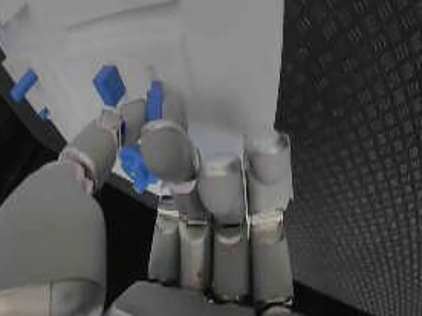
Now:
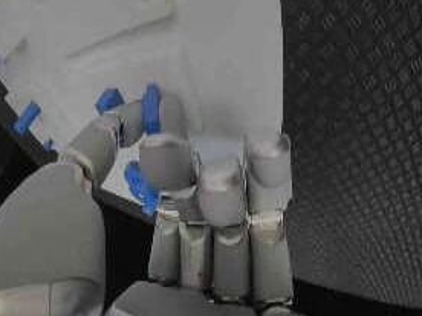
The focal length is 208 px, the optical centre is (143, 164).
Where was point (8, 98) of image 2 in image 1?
[5, 63]
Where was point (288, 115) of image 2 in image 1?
[281, 115]
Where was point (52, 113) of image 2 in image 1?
[49, 83]
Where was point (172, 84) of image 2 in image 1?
[171, 70]
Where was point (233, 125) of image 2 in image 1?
[226, 116]
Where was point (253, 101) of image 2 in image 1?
[247, 96]
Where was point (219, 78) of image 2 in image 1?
[216, 69]
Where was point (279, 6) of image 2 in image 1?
[281, 8]
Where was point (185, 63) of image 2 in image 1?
[184, 49]
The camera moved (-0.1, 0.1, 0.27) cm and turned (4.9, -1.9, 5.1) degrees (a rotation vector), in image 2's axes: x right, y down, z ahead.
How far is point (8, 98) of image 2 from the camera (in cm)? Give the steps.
Match in image 1: (5, 63)
Lens distortion: too large to triangulate
Depth by eye ≈ 28.9 cm
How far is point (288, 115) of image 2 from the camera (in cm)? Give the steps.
Match in image 1: (281, 115)
Lens distortion: too large to triangulate
Depth by eye ≈ 10.2 cm
